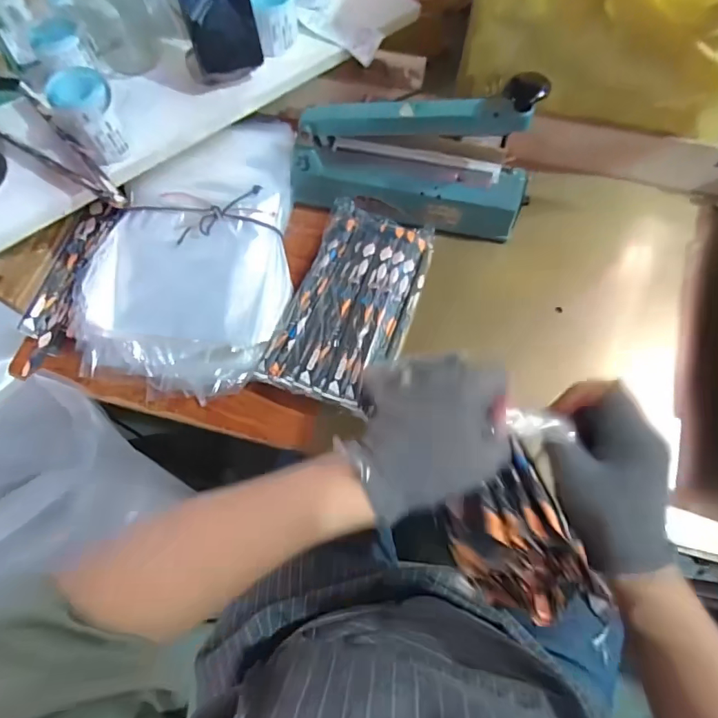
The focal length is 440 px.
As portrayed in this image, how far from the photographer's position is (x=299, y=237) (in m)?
0.611

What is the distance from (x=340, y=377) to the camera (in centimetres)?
48.7

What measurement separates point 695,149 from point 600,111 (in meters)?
0.142

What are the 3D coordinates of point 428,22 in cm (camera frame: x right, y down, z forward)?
(22.2, -107.8, 141.5)

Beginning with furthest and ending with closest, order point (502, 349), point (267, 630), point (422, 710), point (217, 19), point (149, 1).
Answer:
point (502, 349)
point (149, 1)
point (217, 19)
point (267, 630)
point (422, 710)

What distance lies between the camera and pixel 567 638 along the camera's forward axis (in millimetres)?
447

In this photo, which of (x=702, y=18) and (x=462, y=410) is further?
(x=702, y=18)

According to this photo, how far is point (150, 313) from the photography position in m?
0.502

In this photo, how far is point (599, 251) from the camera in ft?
2.382

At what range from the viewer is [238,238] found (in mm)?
540

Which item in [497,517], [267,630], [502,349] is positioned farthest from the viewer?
[502,349]

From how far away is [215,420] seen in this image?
52.0 centimetres

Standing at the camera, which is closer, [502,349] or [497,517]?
[497,517]

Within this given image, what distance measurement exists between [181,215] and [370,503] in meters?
0.452

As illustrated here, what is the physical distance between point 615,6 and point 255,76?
0.417 m

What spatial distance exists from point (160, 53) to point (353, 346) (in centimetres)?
46.0

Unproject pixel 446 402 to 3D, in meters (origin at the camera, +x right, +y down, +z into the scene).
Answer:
(0.053, 0.027, 0.269)

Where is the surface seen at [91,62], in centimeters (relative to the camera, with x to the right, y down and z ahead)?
(-32.3, -35.9, 53.4)

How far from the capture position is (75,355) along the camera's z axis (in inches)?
21.29

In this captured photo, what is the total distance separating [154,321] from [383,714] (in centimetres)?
43.6

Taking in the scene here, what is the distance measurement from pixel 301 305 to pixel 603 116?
1.545 feet

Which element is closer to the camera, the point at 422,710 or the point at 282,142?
the point at 422,710

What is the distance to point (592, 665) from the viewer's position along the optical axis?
436 mm
